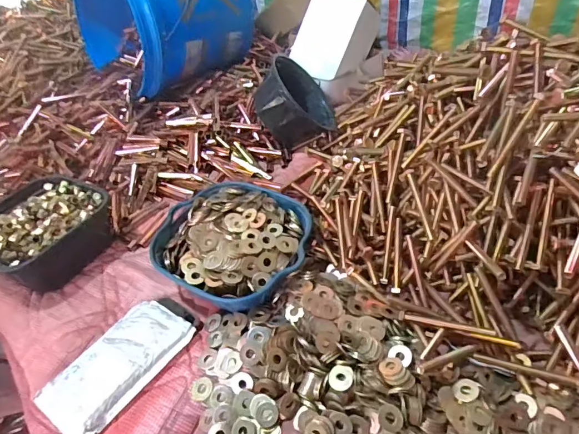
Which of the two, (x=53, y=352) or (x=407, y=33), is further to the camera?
(x=407, y=33)

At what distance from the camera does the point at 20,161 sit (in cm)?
81.5

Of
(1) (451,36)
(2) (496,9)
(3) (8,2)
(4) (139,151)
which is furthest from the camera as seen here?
(3) (8,2)

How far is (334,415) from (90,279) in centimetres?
38.8

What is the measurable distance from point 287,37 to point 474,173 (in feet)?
2.238

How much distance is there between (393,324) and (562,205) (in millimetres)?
237

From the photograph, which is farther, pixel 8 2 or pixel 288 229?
pixel 8 2

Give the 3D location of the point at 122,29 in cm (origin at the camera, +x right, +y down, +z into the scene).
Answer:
(-35.2, -39.5, 90.6)

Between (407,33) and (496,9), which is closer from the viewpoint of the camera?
(496,9)

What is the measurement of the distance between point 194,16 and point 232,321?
1.860 feet

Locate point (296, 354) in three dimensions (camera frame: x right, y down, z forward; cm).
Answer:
(0.8, 15.4, 48.6)

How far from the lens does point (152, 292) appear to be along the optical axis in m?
0.605

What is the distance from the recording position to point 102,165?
2.562 feet

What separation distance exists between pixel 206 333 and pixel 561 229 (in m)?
0.436

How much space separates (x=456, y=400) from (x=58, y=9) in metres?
1.238

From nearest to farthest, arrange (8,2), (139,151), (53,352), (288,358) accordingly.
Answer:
(288,358), (53,352), (139,151), (8,2)

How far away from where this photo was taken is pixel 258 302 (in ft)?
1.723

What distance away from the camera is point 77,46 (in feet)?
3.467

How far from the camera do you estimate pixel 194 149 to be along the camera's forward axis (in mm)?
771

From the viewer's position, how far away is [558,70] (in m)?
0.484

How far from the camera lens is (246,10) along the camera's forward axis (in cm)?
90.5

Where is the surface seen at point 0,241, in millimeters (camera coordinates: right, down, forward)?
(-393, 33, 598)

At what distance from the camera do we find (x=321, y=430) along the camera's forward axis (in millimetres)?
440
